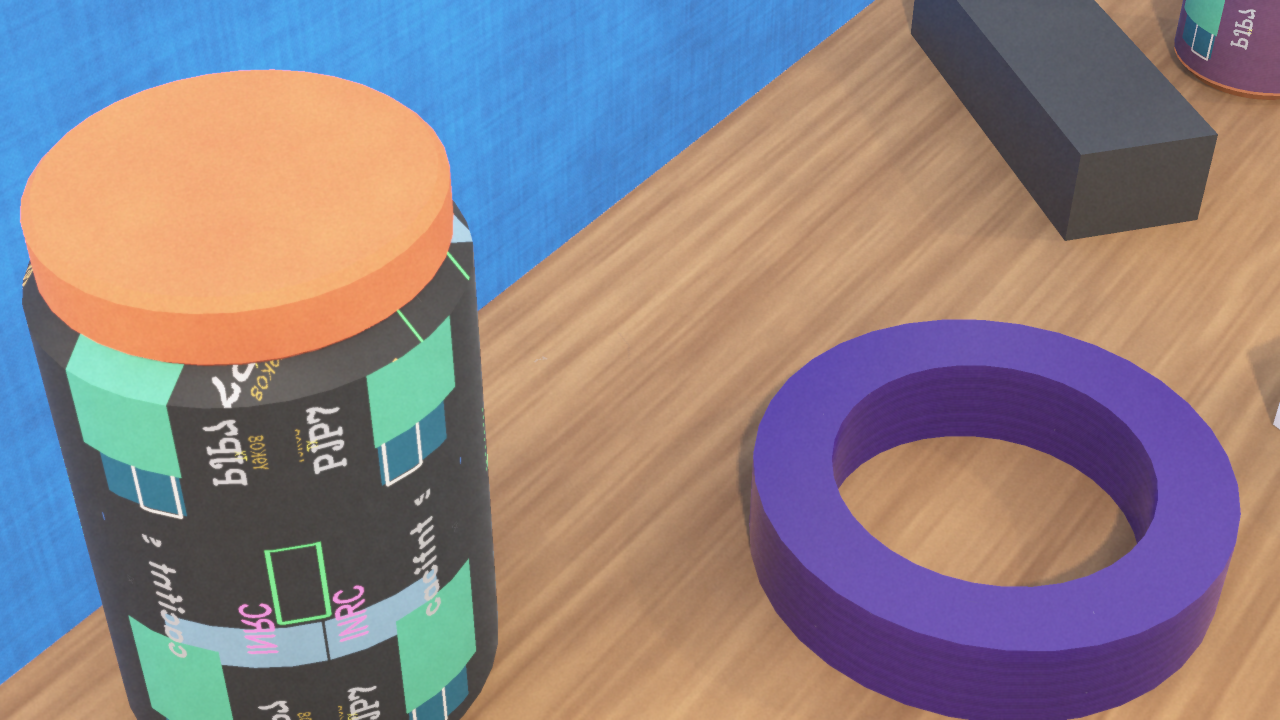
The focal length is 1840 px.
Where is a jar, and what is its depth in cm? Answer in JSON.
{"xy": [269, 398], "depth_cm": 31.7}
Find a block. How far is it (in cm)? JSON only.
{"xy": [1072, 110], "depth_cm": 54.4}
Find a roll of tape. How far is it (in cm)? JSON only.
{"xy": [978, 627], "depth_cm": 39.6}
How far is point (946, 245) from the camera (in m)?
0.54
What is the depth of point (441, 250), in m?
0.34
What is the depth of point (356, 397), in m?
0.33
